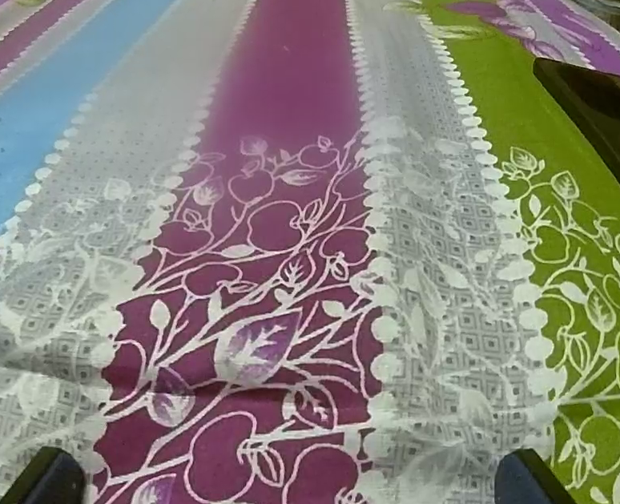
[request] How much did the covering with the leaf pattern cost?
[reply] Can't tell from the photo
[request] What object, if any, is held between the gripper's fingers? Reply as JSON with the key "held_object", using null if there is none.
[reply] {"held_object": null}
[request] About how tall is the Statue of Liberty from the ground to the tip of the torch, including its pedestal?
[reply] It is about 93 metres tall.
[request] Quick check: how far is the striped bedspread near (255,151) from pixel (365,138)? Measure in centimeters.
[reply] 4.0 centimetres.
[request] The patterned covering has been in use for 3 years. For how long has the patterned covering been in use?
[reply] 3 years
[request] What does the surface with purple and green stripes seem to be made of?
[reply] It seems to be made of printed fabric.
[request] From where the camera stands, is pixel (70,461) or the striped bedspread near (255,151) closer?
[reply] Pixel (70,461).
